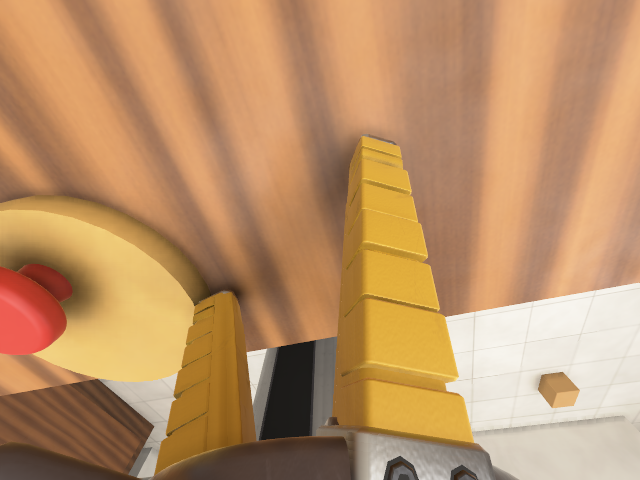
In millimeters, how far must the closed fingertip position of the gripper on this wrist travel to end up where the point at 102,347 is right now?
161

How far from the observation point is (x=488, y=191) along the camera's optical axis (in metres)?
0.117

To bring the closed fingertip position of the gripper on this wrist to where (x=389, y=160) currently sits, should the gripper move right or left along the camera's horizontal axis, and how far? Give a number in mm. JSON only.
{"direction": "right", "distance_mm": 20}

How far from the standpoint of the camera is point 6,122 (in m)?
0.106

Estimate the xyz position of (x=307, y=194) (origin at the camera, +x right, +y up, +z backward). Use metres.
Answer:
(-0.006, 0.023, -0.120)

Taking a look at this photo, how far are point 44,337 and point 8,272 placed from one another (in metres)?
0.034

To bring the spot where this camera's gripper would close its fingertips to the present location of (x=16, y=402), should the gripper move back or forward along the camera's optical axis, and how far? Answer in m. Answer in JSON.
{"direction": "forward", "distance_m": 1.129}

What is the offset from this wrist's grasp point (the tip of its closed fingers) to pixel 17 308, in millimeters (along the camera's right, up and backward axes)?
(-137, -9, 37)

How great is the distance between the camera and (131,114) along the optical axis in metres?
0.104

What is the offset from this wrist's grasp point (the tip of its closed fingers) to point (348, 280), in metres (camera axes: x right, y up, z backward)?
(0.002, 0.011, 0.081)

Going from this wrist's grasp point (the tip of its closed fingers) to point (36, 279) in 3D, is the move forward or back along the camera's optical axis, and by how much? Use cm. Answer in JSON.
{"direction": "back", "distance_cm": 1.9}

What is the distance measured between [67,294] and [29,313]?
0.030m

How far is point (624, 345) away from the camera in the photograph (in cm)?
140.9

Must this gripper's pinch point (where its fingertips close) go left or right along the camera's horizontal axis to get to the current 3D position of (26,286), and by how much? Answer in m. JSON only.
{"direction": "left", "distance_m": 0.137}

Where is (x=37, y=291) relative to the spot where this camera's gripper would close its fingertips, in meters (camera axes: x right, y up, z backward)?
(-0.135, -0.003, 0.032)

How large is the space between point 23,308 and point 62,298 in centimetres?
3.0

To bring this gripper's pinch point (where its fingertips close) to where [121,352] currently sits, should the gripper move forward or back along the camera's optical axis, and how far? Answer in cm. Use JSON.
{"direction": "forward", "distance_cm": 2.0}

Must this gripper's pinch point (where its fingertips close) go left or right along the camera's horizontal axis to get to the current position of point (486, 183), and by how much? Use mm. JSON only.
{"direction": "right", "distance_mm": 78}

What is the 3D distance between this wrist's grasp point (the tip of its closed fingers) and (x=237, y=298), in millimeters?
63

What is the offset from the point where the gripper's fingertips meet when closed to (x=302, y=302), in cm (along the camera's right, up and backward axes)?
(-1.6, -2.0, -1.5)
